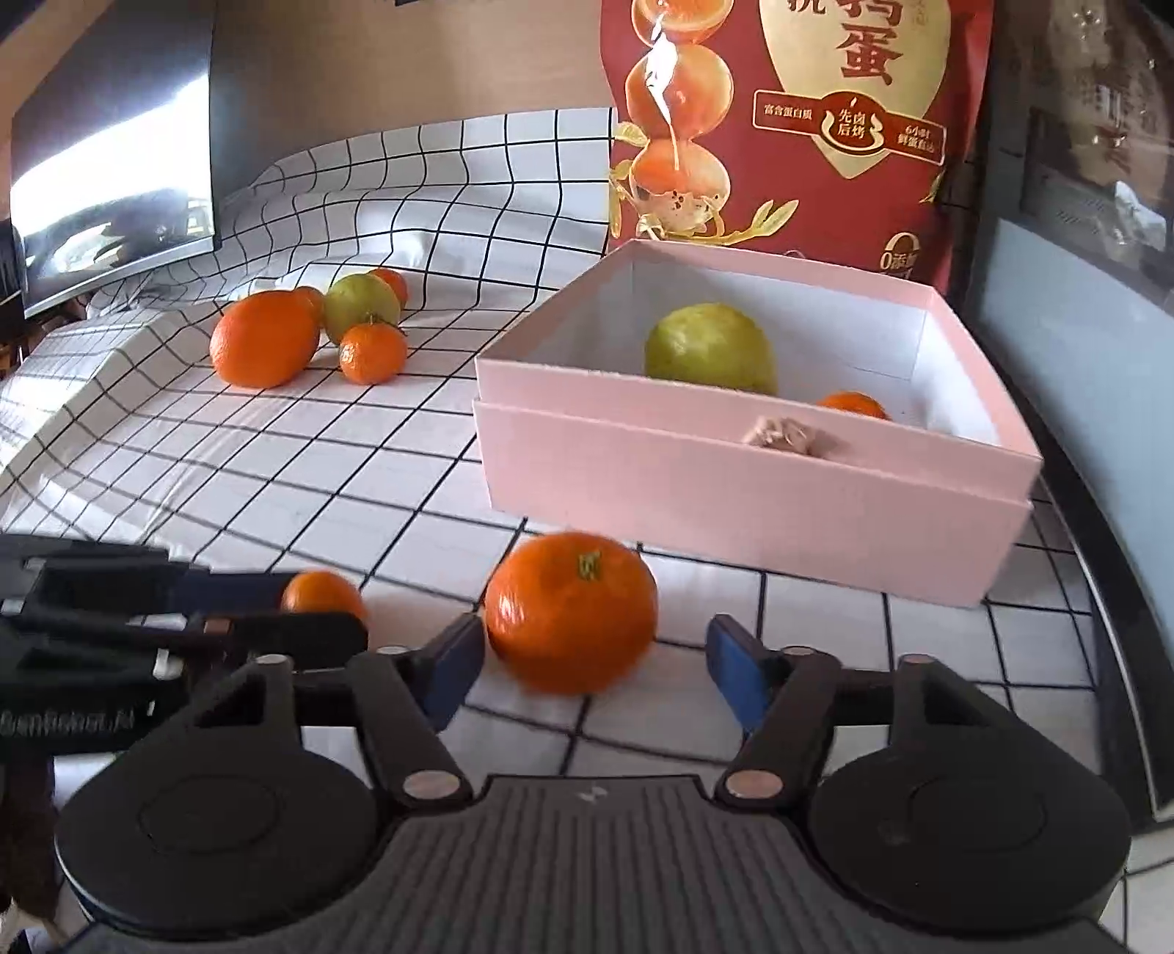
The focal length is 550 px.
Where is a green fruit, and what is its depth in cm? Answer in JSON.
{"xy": [710, 348], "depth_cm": 22.8}
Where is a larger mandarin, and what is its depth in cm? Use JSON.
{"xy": [573, 613], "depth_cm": 12.4}
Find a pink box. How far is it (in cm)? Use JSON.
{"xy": [734, 484], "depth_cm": 17.4}
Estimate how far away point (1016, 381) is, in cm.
23.2
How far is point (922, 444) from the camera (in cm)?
14.4
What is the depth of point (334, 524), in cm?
22.0
